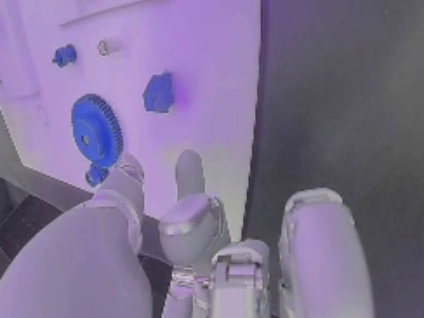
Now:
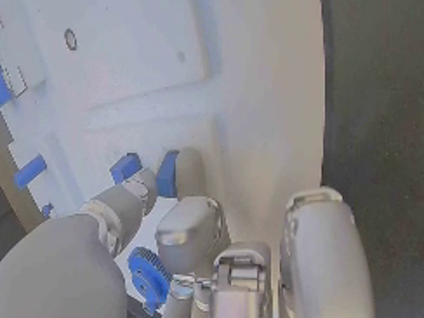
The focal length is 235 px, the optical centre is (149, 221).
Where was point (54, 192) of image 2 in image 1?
[4, 57]
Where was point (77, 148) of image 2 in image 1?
out of view
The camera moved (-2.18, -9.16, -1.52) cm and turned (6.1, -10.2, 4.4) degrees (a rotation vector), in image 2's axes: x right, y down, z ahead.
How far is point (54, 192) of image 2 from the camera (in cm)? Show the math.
Same point in image 1: (4, 57)
Lens distortion: too large to triangulate
Estimated depth ≈ 28.0 cm
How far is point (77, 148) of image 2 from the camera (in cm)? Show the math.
Same point in image 1: out of view, so can't triangulate
Estimated depth ≈ 21.1 cm
